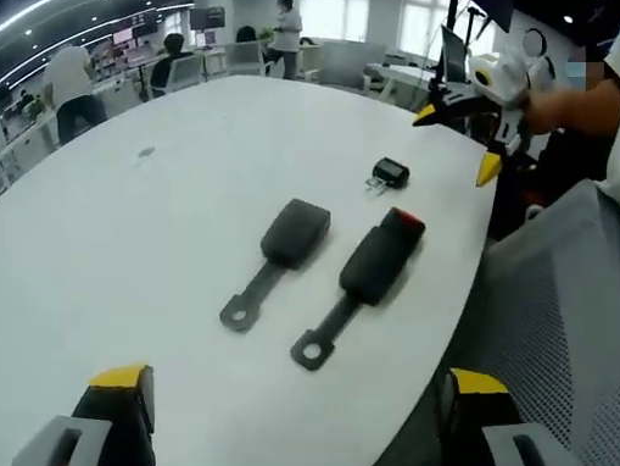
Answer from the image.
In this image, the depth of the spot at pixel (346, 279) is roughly 0.230 m.
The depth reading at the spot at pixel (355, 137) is 0.493 m.
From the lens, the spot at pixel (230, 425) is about 0.145 m away.
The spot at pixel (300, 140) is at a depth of 0.458 m.
